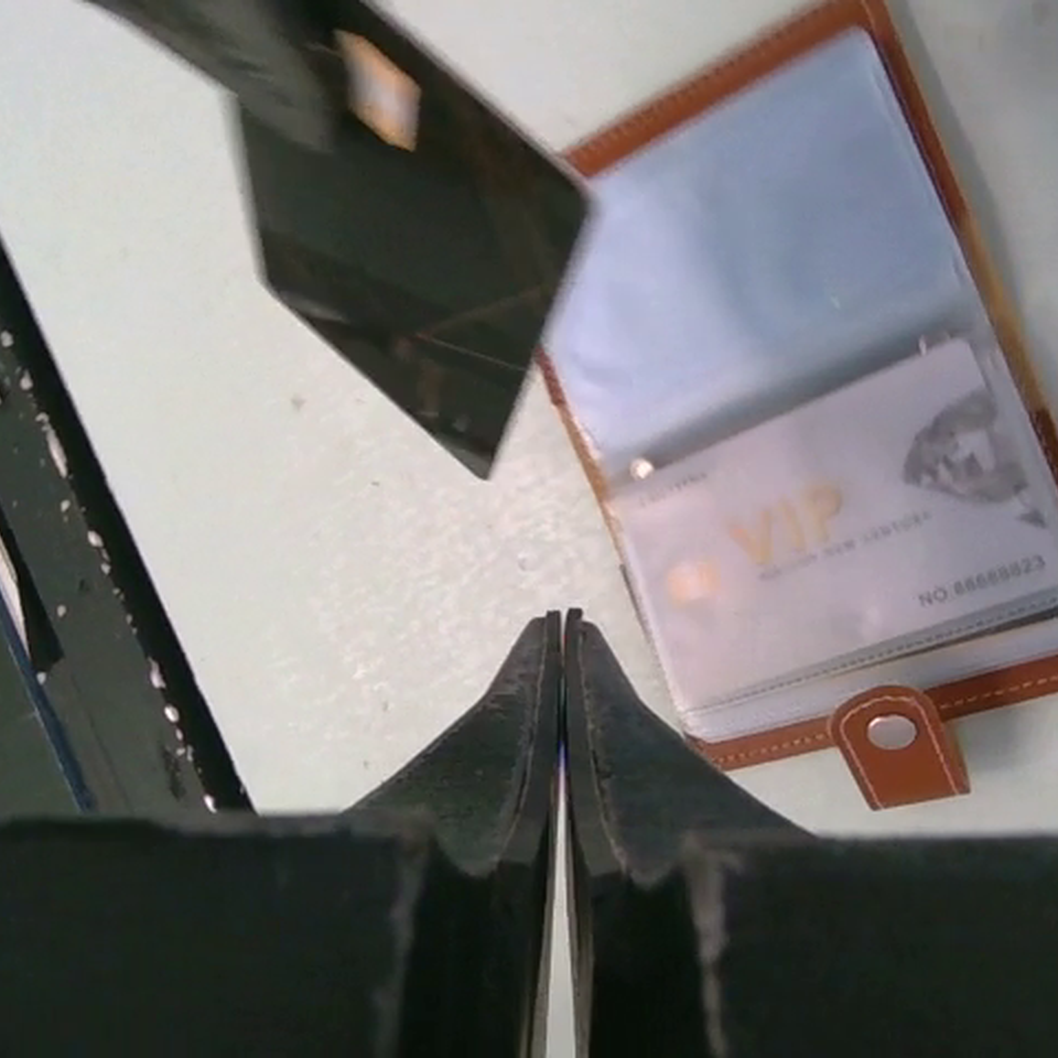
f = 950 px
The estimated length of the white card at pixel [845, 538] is 8.9cm.
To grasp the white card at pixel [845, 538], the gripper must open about 5.7cm.
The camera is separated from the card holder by 21.2cm.
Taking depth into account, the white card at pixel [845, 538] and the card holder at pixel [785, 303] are 5.4cm apart.
